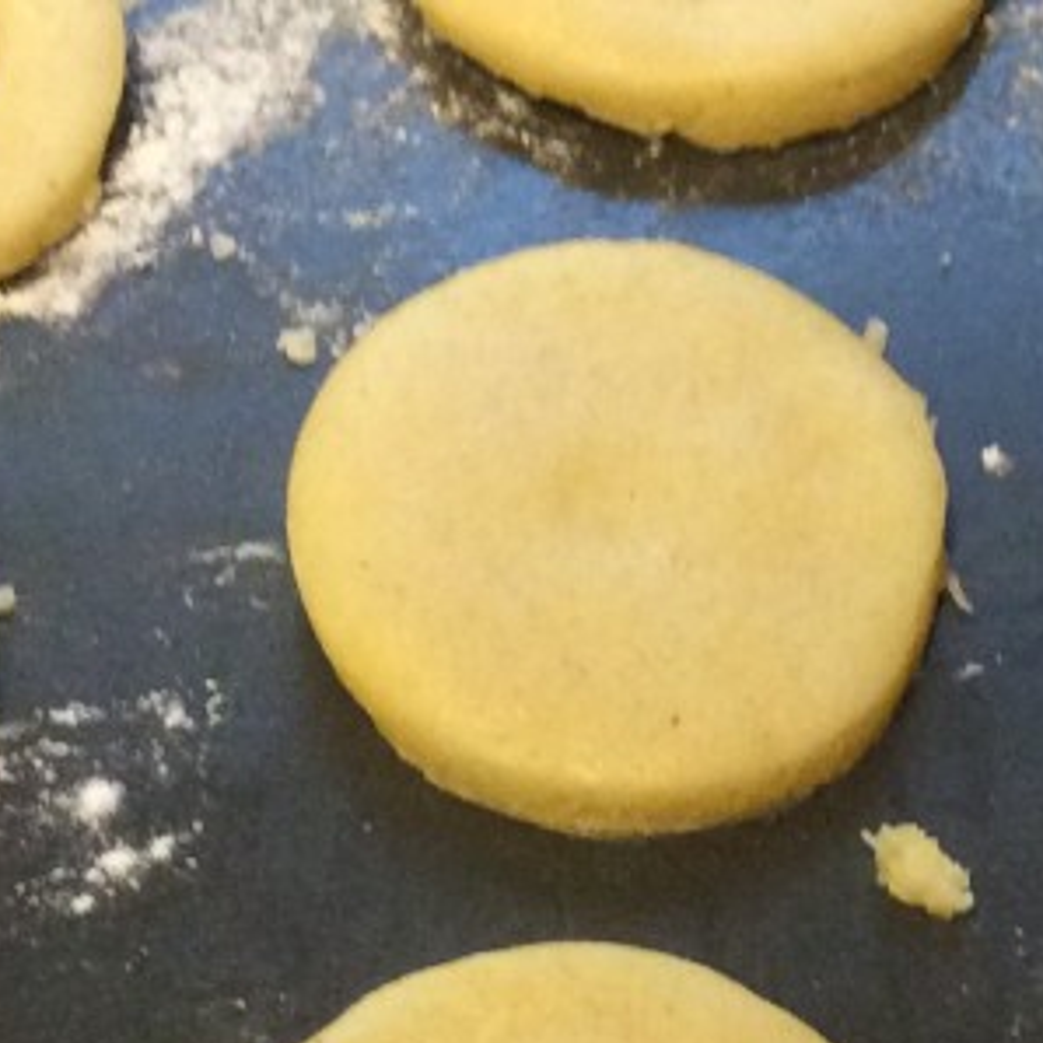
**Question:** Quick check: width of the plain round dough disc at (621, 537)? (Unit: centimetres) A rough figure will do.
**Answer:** 6

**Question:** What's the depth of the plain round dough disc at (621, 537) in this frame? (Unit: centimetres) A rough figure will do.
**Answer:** 37

